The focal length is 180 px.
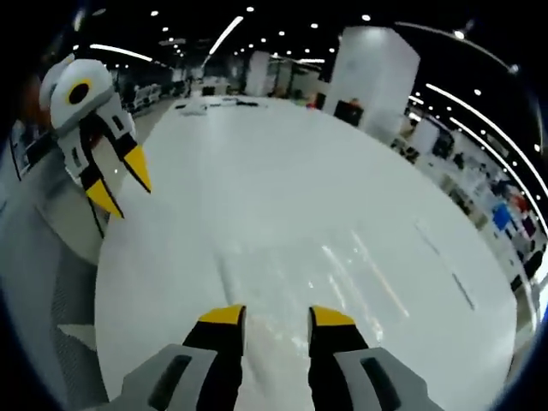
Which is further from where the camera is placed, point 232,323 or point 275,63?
point 275,63

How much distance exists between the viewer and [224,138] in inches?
18.45

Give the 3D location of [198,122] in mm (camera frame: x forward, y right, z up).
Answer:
(567, -286, 357)

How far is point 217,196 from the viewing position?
0.278 meters

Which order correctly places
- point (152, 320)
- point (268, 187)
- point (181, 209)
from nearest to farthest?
1. point (152, 320)
2. point (181, 209)
3. point (268, 187)

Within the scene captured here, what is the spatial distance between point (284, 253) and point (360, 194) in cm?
24.7

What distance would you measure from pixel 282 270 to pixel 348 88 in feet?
9.478

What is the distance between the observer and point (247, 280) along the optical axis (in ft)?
0.611

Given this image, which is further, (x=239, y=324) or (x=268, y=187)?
(x=268, y=187)

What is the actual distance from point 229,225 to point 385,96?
2762 mm

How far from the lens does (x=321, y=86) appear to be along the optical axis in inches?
109.19

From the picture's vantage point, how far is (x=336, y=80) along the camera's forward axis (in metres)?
2.144

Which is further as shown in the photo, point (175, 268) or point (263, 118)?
point (263, 118)

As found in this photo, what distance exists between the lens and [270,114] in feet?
2.652

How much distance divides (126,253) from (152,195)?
11.7cm

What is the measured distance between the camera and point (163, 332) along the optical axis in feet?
0.403

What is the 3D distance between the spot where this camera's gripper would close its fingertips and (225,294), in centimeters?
7.8

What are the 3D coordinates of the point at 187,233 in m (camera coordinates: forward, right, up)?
(0.216, -0.113, -0.020)

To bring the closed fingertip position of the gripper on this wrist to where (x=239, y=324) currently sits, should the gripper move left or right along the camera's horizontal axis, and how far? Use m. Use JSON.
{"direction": "left", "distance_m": 0.029}

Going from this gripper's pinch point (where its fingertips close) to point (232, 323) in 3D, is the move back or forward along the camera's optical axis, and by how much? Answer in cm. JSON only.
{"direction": "back", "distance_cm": 4.8}

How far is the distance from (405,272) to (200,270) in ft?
0.967

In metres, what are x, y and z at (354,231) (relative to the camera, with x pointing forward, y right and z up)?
(0.273, 0.130, -0.022)

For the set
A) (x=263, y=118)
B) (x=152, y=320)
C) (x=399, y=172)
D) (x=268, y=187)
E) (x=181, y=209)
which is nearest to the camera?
(x=152, y=320)

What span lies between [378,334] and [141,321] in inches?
10.14

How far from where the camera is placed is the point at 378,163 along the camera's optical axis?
1.911 ft

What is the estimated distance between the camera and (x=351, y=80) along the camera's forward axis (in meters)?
1.911

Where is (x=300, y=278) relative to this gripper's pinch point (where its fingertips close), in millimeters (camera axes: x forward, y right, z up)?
(71, 19, -15)
